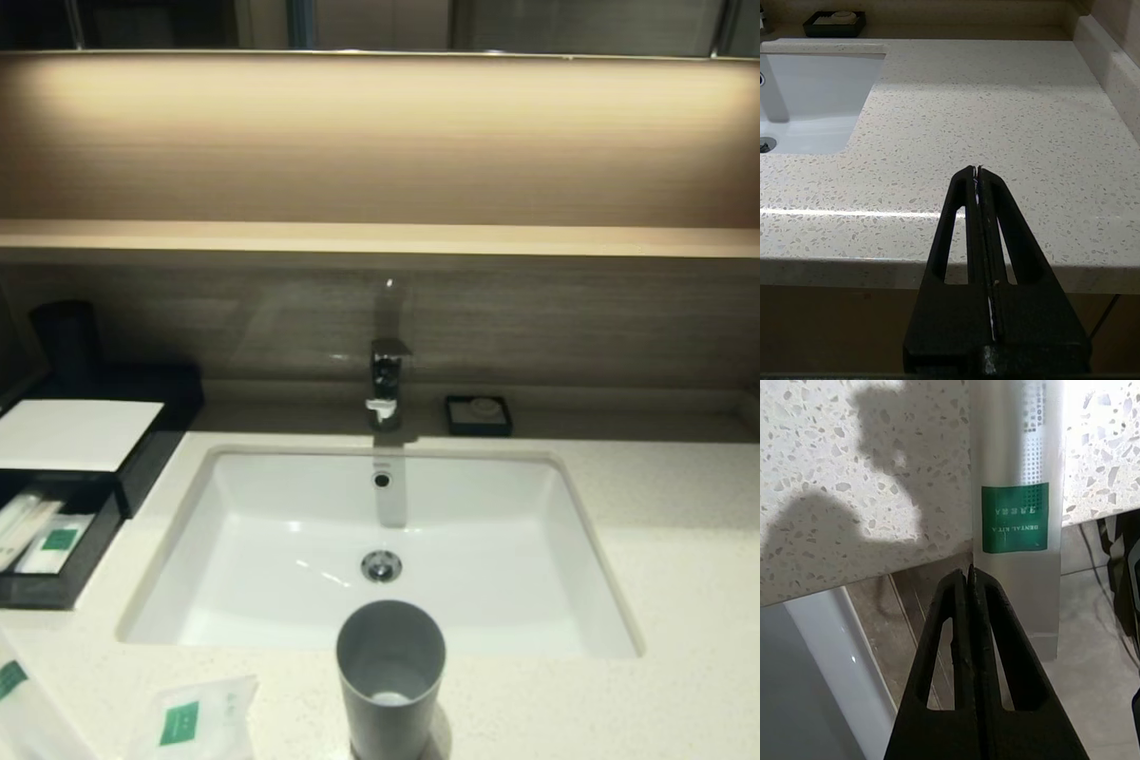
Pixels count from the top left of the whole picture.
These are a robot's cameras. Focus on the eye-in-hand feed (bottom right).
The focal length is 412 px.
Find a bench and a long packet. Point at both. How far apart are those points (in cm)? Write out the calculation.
Bench: pixel (813, 467), depth ~ 18.6 cm
Long packet: pixel (1018, 507), depth ~ 16.7 cm
Offset in the image plane ~ 9.2 cm
Depth offset = 18.6 - 16.7 = 1.9 cm
Total distance = sqrt(offset in the image plane**2 + depth offset**2) = sqrt(9.2**2 + 1.9**2) = 9.4 cm
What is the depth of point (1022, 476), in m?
0.163
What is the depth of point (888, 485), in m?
0.185
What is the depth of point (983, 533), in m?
0.175
